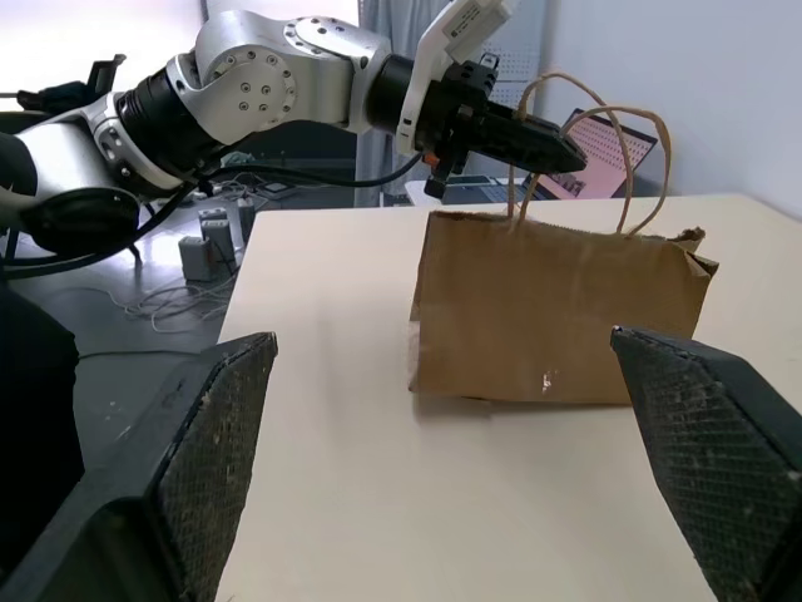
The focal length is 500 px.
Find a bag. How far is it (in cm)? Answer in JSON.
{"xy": [553, 309], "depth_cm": 33.6}
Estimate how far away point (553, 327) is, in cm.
33.9
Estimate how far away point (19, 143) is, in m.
0.286
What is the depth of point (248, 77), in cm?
28.2
